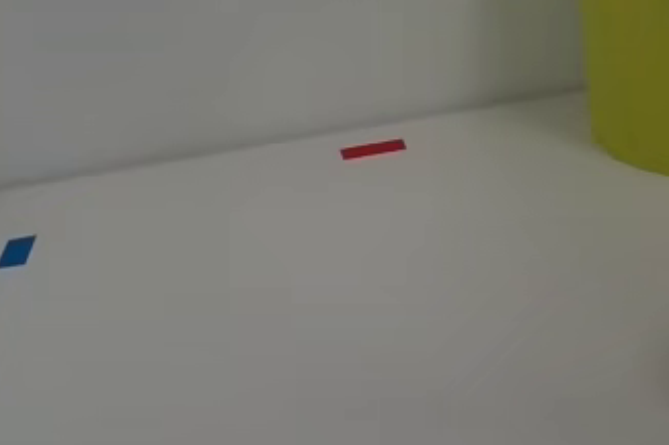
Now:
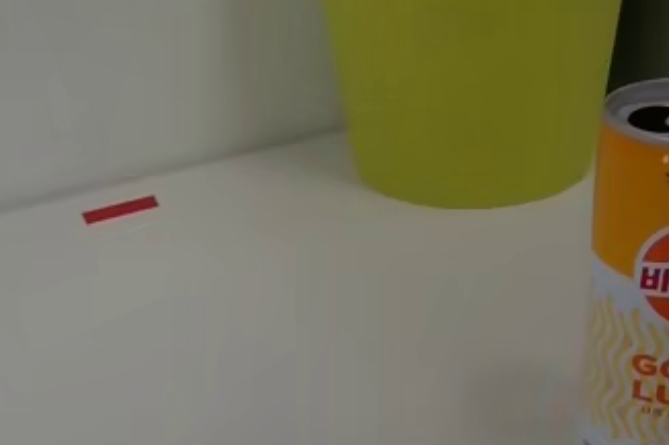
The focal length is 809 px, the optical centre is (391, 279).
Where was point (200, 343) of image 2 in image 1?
[428, 276]
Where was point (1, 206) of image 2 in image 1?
[276, 137]
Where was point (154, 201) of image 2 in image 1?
[403, 145]
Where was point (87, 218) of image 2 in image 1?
[343, 154]
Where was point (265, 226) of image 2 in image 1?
[498, 177]
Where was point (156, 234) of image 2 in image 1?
[402, 175]
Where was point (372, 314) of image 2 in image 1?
[584, 270]
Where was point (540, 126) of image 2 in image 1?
out of view
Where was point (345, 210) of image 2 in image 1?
[575, 169]
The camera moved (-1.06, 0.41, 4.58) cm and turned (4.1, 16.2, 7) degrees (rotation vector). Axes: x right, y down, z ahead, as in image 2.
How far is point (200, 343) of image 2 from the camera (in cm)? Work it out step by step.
Match in image 1: (428, 276)
Lens distortion: small
Without the rotation = (428, 276) rotated by (-4.1, -16.2, -7) degrees = (199, 345)
Shift in y = 345 − 343 = 2 px, too small to triangulate
Depth ≈ 37.6 cm
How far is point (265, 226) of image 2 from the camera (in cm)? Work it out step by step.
Match in image 1: (498, 177)
Lens distortion: small
Without the rotation = (498, 177) rotated by (-4.1, -16.2, -7) degrees = (258, 237)
Shift in y = 237 − 226 = 11 px
Pixels from centre = 237 − 279 = -42 px
Depth = (focal length × move down − pixels from centre × move ahead) / shift = (809 × 0.41 − (-42) × 4.58) / 11 = (331.69 − (-192.36)) / 11 = 524.05 / 11 = 47.6 cm
